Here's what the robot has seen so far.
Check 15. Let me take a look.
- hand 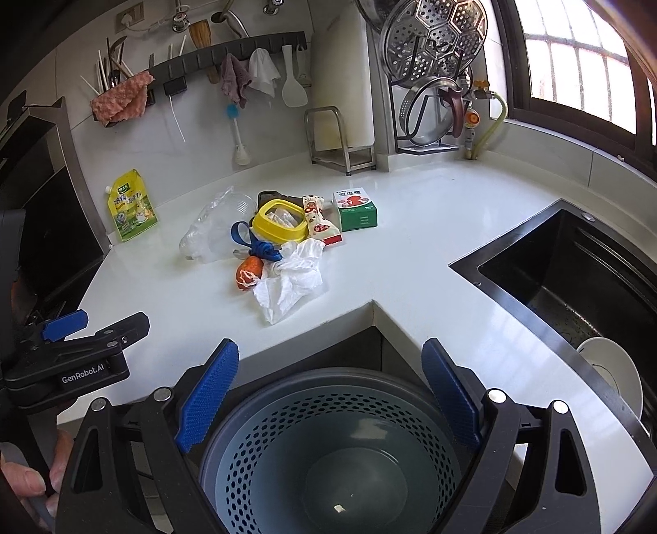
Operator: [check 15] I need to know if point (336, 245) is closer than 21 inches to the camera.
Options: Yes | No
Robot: Yes
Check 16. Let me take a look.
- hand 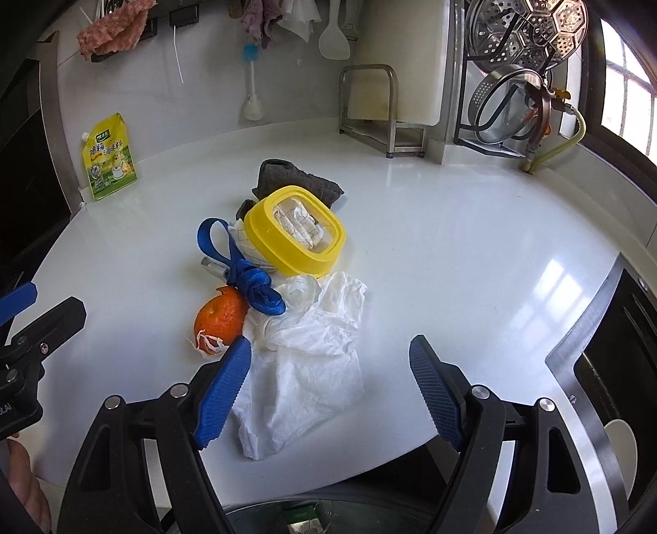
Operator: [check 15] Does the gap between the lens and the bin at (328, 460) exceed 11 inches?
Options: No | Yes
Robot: Yes
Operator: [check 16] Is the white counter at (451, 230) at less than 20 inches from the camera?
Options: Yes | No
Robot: Yes
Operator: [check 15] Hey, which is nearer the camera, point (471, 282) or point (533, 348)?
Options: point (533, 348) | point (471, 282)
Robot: point (533, 348)
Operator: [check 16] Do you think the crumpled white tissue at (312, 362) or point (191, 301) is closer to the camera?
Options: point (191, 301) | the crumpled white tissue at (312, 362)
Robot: the crumpled white tissue at (312, 362)
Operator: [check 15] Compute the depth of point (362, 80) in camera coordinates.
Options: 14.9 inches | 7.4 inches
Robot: 14.9 inches
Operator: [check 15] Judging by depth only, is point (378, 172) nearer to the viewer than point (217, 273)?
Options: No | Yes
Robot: No
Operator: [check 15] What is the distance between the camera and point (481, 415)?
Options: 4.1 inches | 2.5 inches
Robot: 2.5 inches
